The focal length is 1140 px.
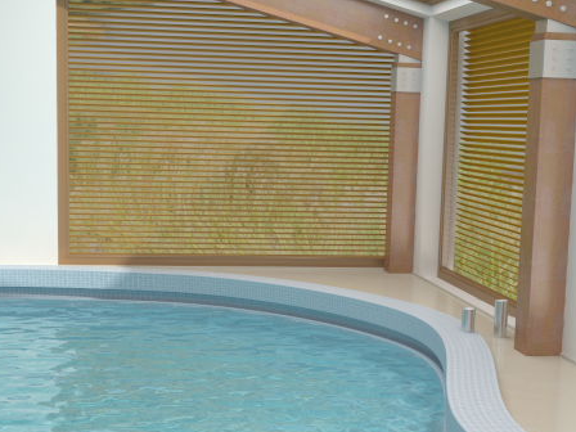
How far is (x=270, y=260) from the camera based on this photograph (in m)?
14.2

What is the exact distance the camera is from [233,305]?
499 inches

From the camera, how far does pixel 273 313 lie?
12.3 metres

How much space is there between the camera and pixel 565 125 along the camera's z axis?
8918 mm

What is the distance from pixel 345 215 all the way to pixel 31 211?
308 inches

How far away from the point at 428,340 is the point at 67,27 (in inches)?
248

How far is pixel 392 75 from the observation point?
13.9 m

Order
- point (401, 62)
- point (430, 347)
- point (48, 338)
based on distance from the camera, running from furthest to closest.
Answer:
1. point (401, 62)
2. point (48, 338)
3. point (430, 347)

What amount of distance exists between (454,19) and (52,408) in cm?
725

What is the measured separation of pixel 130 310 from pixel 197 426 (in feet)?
15.7

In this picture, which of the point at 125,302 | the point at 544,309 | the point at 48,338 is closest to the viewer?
the point at 544,309

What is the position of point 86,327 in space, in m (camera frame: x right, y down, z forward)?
(-1.99, 1.10, 11.26)

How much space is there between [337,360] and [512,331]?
1.62 meters

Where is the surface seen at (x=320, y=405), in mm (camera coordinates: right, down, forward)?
(241, 1397, 8318)

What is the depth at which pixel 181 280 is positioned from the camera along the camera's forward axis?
12.8m

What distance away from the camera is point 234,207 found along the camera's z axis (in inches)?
853

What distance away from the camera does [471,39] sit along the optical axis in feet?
44.6

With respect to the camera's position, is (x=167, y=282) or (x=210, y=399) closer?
(x=210, y=399)

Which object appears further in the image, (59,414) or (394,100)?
(394,100)

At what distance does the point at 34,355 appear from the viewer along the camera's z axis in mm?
9850

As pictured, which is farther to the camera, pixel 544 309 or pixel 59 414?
pixel 544 309

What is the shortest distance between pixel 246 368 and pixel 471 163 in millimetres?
4863

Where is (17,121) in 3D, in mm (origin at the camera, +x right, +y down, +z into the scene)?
(-3159, -1091, 13538)
